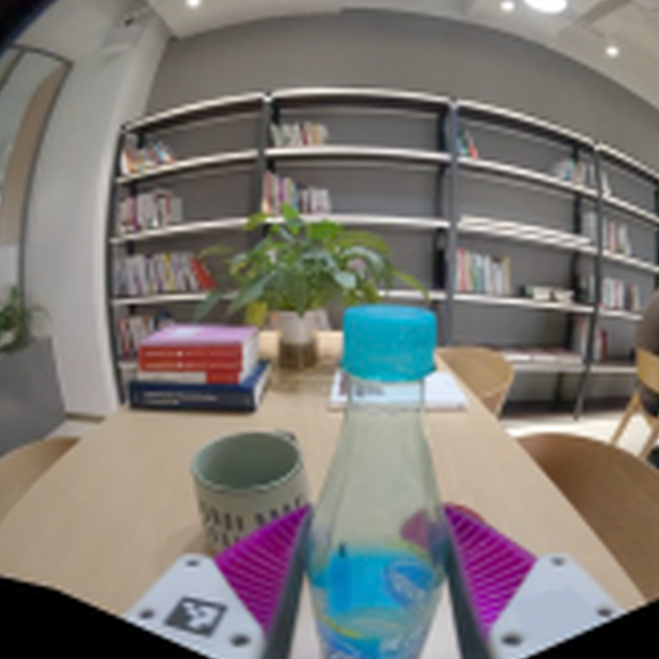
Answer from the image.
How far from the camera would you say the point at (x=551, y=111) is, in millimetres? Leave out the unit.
1929
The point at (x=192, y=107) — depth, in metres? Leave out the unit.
1.790
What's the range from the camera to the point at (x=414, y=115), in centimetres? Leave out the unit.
201.0
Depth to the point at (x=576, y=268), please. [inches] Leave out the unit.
82.6
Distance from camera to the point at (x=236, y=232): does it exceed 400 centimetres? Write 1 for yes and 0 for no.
0
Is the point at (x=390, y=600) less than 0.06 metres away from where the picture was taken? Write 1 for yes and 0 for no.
0
